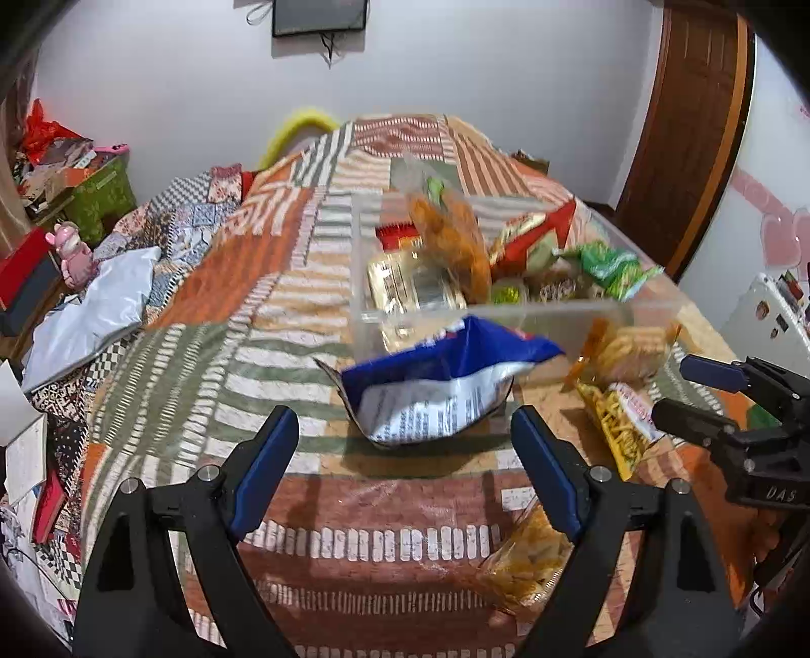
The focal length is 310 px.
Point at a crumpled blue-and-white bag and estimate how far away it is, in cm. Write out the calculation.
Position in the image: (431, 390)
Endpoints: (437, 338), (472, 424)
Size in pixels = sqrt((472 - 437)**2 + (424 - 338)**2) = 93 px
Real size ~ 3.8 cm
Distance from the camera = focal length * real size / size in pixels = 310 * 3.8 / 93 = 12.7 cm
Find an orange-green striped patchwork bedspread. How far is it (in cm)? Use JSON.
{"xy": [228, 314], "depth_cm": 23.0}
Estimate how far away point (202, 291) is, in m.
0.300
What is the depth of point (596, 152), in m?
1.571
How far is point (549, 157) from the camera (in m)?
1.575
